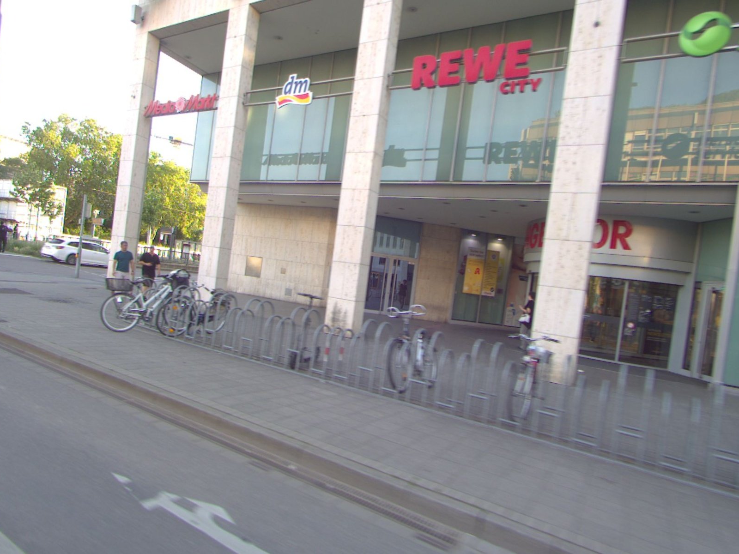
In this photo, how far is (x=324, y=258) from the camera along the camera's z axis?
1957cm

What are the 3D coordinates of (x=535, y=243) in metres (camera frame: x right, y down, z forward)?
(5.60, -1.10, 15.76)

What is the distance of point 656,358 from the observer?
1648 centimetres

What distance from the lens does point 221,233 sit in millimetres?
14049

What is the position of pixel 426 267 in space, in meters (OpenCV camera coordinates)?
(2.49, -0.39, 20.37)

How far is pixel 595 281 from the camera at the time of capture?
52.6ft

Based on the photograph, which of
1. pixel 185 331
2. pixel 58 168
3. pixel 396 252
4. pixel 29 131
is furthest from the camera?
pixel 29 131

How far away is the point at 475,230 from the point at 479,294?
2.81 metres

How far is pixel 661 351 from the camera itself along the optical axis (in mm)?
16531

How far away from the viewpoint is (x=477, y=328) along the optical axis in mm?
19687

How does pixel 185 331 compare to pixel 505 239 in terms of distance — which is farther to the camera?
pixel 505 239

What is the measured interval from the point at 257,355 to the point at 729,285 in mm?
10469

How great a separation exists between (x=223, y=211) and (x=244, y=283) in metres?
7.88

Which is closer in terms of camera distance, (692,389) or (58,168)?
(692,389)

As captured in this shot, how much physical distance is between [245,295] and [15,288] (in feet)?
30.6

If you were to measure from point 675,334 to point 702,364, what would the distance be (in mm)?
1275

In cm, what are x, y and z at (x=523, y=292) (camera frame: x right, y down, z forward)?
(712, 70, 2141)

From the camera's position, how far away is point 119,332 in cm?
815

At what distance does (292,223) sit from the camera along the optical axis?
20420 mm

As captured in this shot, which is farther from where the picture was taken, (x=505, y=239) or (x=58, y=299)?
(x=505, y=239)

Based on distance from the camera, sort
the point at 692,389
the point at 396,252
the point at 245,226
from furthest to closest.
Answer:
1. the point at 245,226
2. the point at 396,252
3. the point at 692,389

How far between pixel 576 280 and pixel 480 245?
14.8 meters

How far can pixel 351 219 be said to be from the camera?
11.7m
